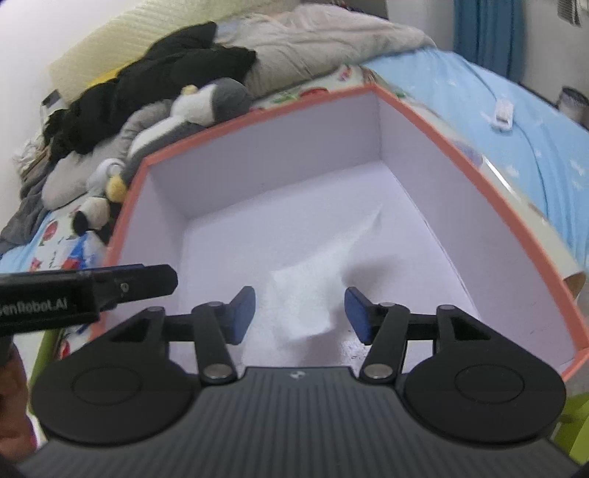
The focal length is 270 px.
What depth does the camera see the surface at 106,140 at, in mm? It's roughly 595 millimeters from the lens.
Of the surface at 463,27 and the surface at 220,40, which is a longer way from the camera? The surface at 463,27 is farther.
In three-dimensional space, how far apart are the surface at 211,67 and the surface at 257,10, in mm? Just about 1451 millimeters.
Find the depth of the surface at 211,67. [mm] Estimated at 498 millimeters.
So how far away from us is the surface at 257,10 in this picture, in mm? Approximately 1408 millimeters.
